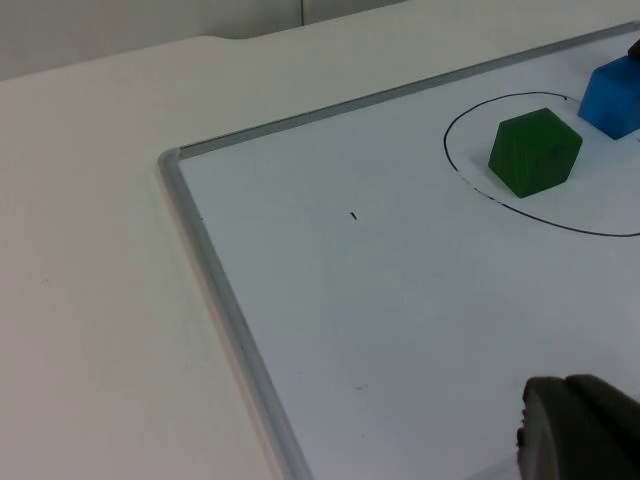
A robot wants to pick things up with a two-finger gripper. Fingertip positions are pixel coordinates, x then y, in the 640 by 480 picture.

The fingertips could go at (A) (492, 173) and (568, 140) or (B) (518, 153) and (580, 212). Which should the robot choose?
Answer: A

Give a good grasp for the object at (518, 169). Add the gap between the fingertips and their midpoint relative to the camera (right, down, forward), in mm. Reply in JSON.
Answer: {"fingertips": [[486, 147], [581, 168]], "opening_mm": 80, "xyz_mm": [181, -81, 536]}

